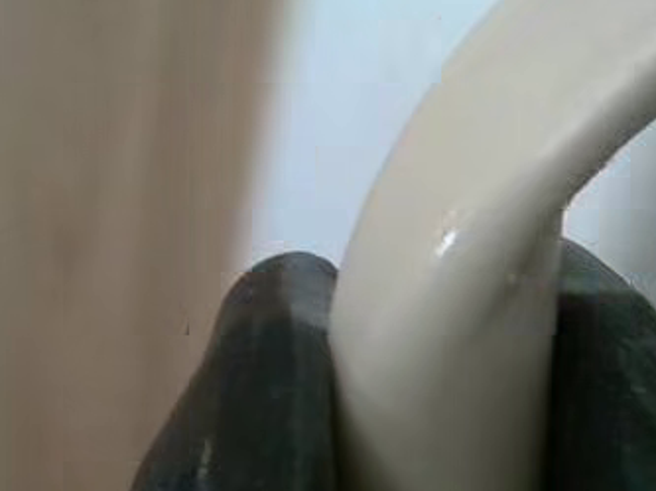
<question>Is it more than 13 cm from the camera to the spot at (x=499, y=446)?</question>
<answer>no</answer>
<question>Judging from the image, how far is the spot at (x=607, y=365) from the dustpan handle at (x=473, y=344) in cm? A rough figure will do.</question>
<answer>roughly 1 cm</answer>
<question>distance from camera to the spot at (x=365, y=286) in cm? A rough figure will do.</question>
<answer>roughly 6 cm</answer>
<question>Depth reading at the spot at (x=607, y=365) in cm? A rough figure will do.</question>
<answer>roughly 6 cm</answer>
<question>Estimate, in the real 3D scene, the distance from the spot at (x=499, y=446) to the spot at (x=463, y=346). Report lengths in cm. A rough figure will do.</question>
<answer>roughly 1 cm</answer>
